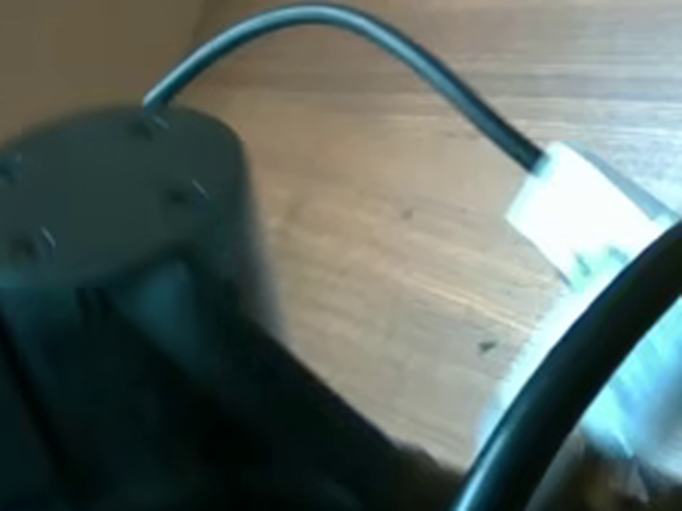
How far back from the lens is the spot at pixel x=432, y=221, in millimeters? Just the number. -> 601
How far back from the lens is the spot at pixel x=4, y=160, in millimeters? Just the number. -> 193
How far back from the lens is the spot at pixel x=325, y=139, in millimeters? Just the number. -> 715
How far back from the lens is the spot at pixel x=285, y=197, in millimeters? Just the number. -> 728
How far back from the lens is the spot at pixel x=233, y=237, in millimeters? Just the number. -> 179
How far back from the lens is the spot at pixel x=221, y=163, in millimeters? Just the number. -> 189
